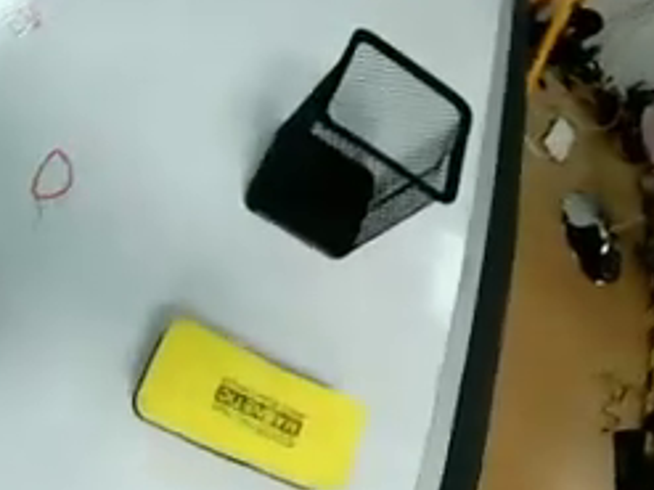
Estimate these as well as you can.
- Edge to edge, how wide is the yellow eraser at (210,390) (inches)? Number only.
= 1.9
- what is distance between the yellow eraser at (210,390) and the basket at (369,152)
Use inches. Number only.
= 5.1
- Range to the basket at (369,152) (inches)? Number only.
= 9.5
